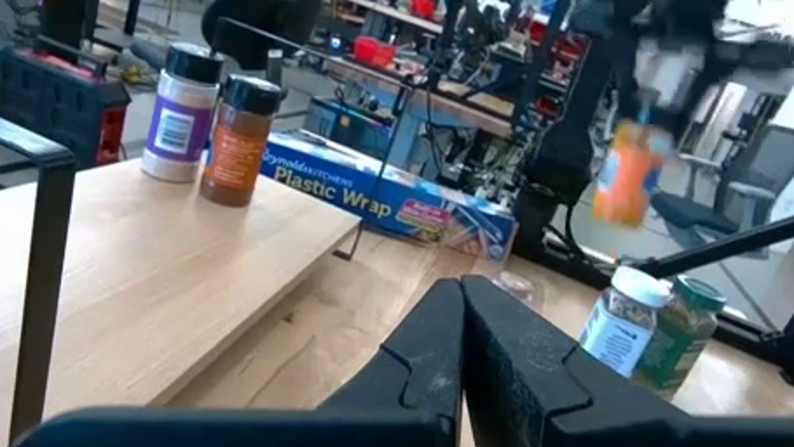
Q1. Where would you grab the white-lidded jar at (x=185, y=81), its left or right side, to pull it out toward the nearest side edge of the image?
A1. left

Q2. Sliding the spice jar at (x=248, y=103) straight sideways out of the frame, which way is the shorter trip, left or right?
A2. left

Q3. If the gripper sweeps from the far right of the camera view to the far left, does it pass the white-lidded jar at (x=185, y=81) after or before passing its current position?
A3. after

